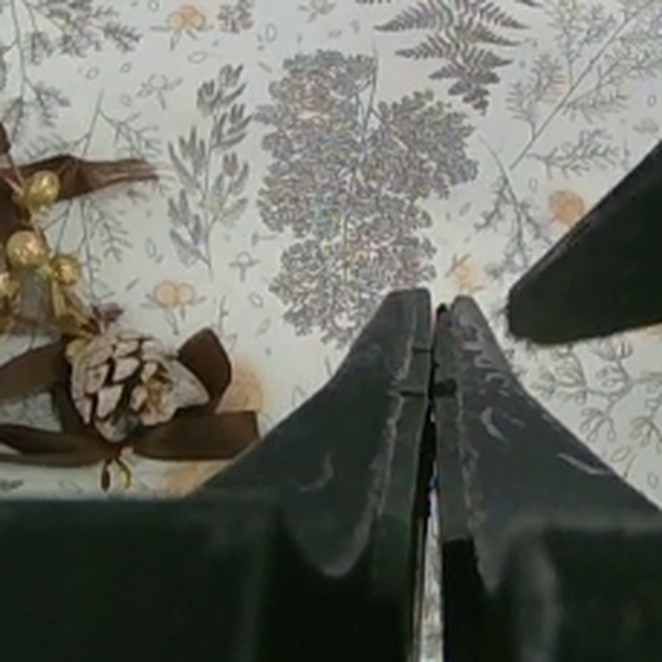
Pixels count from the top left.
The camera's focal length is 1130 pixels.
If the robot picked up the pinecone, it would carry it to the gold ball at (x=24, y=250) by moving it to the left in the frame.
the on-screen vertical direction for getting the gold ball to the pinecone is down
